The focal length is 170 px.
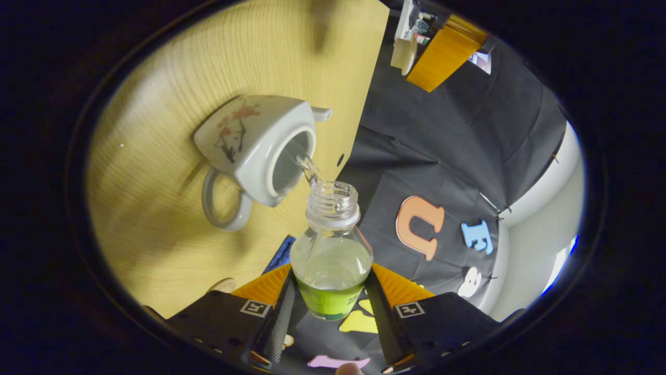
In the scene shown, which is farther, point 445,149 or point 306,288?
point 445,149

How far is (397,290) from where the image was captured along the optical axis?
0.085 metres

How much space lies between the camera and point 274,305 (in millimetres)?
68

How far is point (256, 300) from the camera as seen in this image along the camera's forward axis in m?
0.070

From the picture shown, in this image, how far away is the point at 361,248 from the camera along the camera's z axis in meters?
0.109

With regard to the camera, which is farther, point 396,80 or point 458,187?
point 458,187

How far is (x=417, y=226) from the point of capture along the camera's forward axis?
2.602 ft

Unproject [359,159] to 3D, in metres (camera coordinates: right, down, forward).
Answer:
(0.140, -0.218, 0.959)

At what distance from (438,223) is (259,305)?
3.366 ft

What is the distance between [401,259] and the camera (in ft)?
2.246

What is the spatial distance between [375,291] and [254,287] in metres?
0.084

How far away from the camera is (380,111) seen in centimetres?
91.1

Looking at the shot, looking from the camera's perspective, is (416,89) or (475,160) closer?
(416,89)

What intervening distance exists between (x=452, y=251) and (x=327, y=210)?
41.63 inches

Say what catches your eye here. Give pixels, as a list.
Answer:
- clear water bottle [330, 260]
- lid [404, 52]

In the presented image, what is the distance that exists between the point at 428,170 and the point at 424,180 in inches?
5.40

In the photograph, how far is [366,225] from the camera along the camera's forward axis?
2.412 feet

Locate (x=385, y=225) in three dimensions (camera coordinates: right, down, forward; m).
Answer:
(0.239, 0.182, 0.757)
